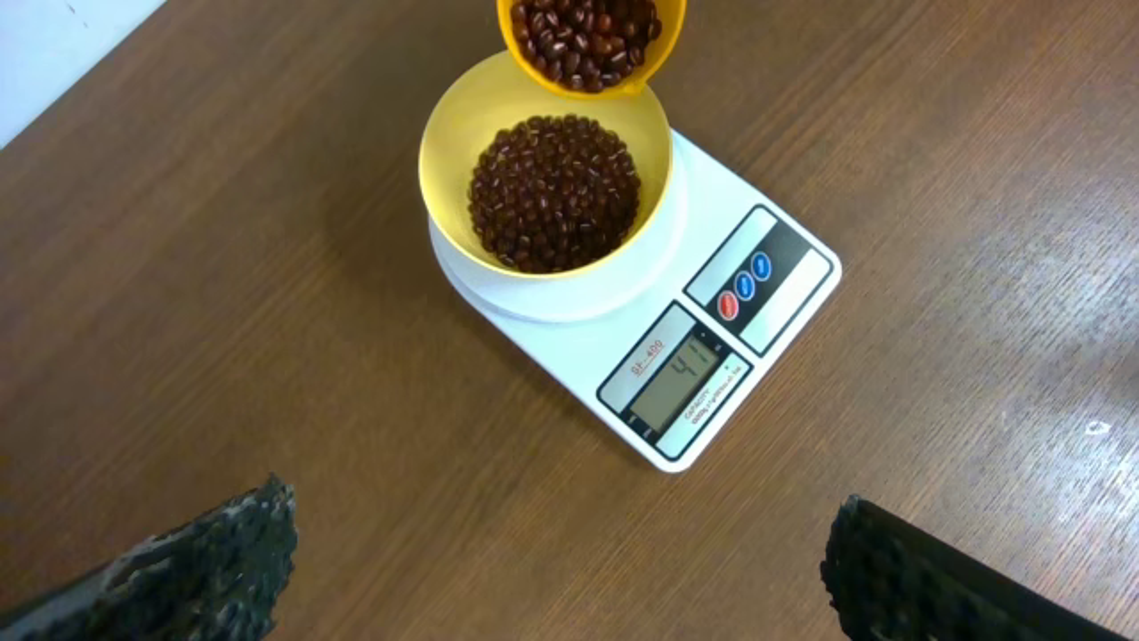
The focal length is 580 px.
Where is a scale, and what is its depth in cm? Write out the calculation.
Position in the image: (662, 348)
Edges: (541, 366), (716, 162)
Apparent span = √((716 − 541)² + (366 − 162)²) = 269 px
True span ≈ 15.2 cm
Depth = focal length × true span / apparent span = 580 × 15.2 / 269 = 32.8 cm
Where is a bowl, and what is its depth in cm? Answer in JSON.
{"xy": [492, 98], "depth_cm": 29.9}
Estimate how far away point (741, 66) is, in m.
0.37
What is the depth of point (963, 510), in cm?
29.9
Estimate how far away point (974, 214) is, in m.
0.33
